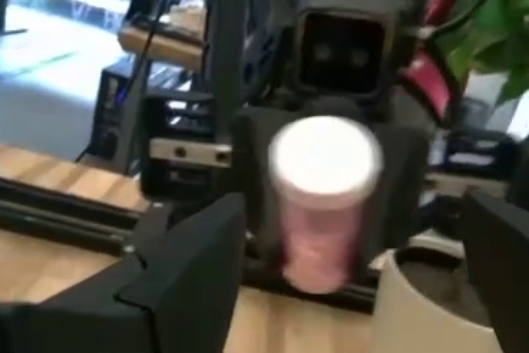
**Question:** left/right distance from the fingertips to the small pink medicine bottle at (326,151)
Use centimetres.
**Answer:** 0.6 left

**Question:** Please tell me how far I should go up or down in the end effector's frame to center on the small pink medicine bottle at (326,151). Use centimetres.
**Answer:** 1.1 up

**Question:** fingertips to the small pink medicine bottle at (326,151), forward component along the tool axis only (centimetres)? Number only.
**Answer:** 1.2

